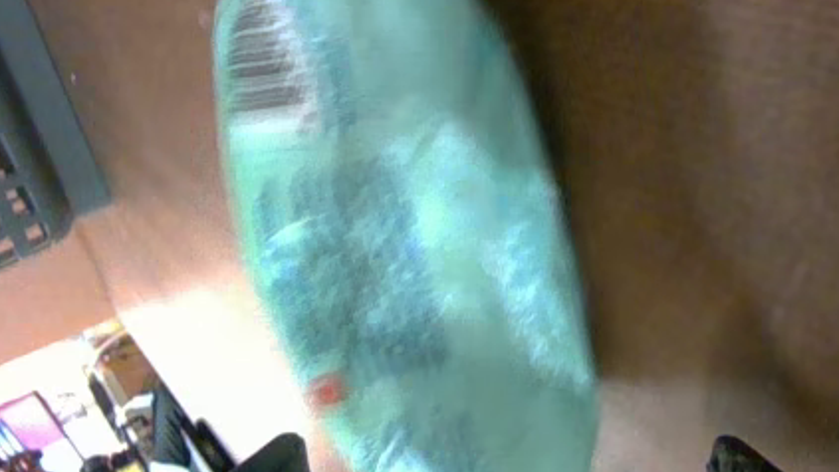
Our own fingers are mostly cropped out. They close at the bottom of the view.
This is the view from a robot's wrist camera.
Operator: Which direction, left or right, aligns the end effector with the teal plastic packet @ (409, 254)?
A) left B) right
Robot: A)
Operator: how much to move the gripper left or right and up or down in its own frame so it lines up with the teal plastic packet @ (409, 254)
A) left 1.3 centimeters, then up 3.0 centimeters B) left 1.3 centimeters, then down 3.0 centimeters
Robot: A)
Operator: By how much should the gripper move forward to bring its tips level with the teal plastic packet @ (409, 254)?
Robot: 1.2 centimeters
